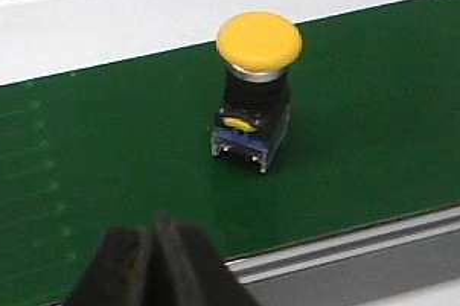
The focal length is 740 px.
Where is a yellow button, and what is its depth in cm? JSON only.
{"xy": [256, 41], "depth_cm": 31.7}
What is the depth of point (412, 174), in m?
0.371
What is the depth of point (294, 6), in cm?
57.8
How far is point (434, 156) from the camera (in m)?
0.378
